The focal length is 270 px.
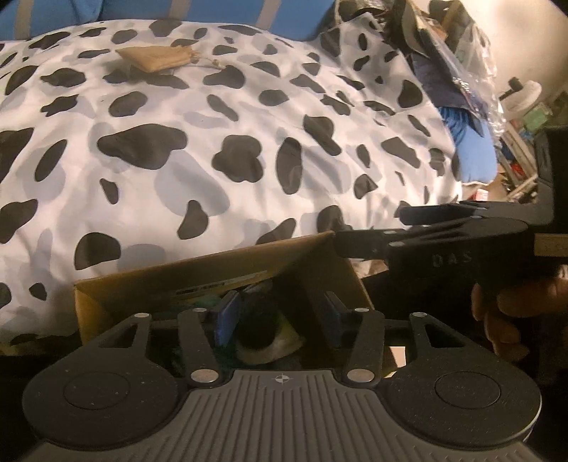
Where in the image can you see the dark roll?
(257, 338)

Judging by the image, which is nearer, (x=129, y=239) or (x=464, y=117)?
(x=129, y=239)

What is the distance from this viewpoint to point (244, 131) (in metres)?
0.321

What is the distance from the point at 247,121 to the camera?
0.332 meters

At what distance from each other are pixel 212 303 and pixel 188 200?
0.109 meters

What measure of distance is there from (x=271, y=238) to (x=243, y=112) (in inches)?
7.24

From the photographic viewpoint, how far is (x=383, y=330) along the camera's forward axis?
0.084 m

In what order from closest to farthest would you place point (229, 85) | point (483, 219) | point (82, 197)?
1. point (483, 219)
2. point (82, 197)
3. point (229, 85)

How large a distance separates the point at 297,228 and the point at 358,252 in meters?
0.163

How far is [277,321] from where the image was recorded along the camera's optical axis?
291mm

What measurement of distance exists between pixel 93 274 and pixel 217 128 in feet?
0.737

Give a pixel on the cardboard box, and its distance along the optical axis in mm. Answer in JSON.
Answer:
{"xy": [199, 274], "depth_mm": 229}

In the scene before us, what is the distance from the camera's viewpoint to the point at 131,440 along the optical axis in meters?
0.035

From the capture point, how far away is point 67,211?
187mm

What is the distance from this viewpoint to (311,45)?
59.6 centimetres

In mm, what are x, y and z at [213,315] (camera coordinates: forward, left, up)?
(106, 29, -33)

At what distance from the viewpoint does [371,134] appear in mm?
449

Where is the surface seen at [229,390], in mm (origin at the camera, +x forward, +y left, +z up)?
(56, 13, -38)

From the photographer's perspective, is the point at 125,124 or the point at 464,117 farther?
the point at 464,117
